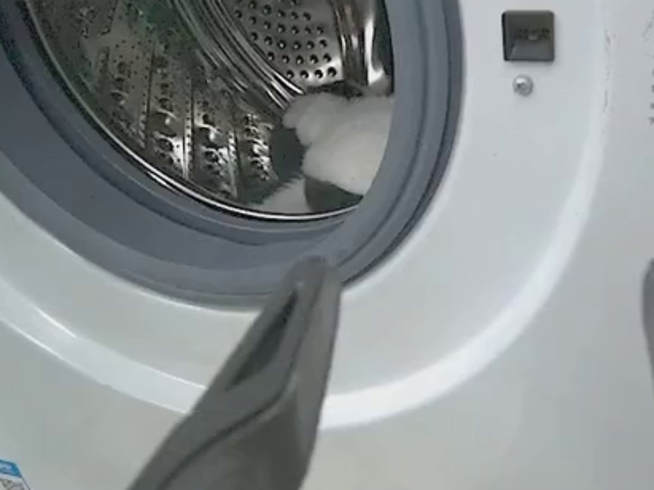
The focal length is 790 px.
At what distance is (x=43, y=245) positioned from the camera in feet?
1.78

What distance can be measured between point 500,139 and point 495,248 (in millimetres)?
56

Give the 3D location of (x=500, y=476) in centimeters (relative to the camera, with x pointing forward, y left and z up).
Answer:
(42.9, -9.8, -13.1)

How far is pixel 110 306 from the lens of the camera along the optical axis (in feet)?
1.76

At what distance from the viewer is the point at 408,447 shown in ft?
1.47

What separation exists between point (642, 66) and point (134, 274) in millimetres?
341

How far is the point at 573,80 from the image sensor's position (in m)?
0.34

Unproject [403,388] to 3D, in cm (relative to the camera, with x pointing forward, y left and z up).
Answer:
(44.4, -4.4, -8.2)

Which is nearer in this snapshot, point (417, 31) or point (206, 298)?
point (417, 31)

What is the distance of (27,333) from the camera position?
567 mm

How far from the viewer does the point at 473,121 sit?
37.1 centimetres

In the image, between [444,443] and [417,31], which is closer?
[417,31]

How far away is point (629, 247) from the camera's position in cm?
33.8

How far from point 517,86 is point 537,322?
0.11m

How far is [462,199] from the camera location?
0.39m

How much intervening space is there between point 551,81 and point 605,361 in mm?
138

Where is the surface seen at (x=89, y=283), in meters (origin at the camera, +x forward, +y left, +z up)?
(0.538, 0.148, -0.026)

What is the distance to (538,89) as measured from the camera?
0.35m

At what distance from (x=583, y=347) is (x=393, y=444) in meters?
0.14

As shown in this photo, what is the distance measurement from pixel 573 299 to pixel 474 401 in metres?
0.09
